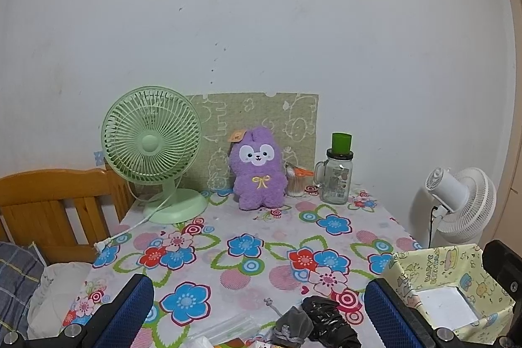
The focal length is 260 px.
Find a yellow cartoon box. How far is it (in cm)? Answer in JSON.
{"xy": [452, 291], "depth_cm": 35.0}
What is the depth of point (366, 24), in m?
0.588
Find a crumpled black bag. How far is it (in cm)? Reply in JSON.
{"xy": [333, 325], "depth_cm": 31.0}
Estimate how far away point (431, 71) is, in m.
0.660
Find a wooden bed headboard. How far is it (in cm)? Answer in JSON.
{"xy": [43, 208], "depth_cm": 68.0}
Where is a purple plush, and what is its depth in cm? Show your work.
Position in the image: (258, 175)
Opposite edges: (232, 173), (284, 164)
Size in the image = sqrt((284 - 232)^2 + (173 - 164)^2) = 53 px
Real size ≈ 13.8 cm
Depth = focal length * real size / size in the image = 260 * 13.8 / 53 = 67.7 cm
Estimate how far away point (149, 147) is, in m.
0.468
